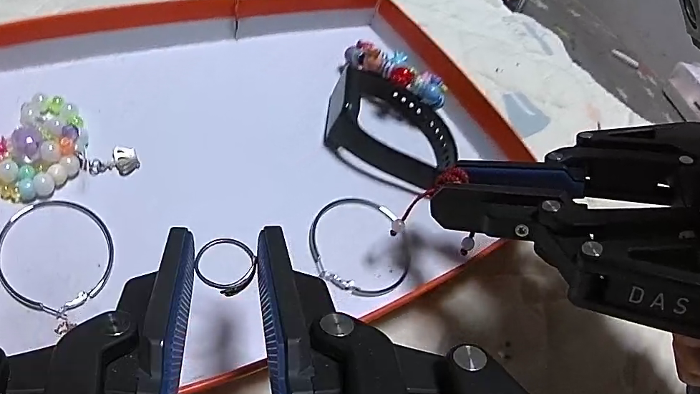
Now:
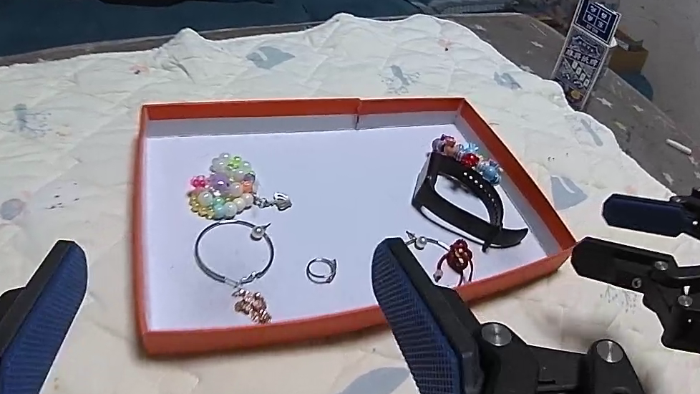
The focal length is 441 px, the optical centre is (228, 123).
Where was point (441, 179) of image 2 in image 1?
[365, 104]
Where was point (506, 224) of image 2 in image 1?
[460, 164]
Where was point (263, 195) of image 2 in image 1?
[95, 154]
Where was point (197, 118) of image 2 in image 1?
[4, 47]
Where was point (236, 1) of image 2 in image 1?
out of view
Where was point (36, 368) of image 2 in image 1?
on the gripper
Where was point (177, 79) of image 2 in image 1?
out of view
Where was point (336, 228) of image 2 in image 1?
[210, 196]
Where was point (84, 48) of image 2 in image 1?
out of view
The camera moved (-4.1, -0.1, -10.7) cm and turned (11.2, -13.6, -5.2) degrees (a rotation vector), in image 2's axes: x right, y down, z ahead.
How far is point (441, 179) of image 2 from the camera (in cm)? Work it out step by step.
Match in image 1: (365, 104)
Lens distortion: too large to triangulate
Depth by eye ~ 32.8 cm
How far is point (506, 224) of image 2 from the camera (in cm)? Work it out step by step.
Match in image 1: (460, 164)
Lens distortion: too large to triangulate
Depth by eye ~ 28.7 cm
